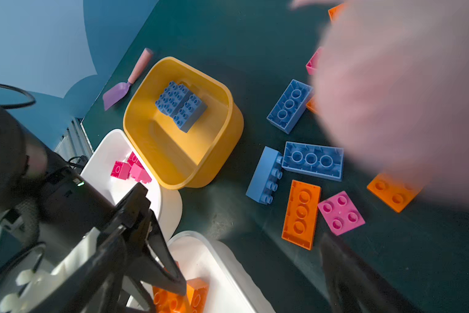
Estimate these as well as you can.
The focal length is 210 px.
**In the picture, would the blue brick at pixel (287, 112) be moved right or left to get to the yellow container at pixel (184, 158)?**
Left.

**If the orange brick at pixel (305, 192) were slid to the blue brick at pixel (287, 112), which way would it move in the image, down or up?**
Up.

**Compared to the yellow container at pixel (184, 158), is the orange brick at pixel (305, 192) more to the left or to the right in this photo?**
Right.

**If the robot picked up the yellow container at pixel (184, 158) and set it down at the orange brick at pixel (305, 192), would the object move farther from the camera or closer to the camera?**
Closer.

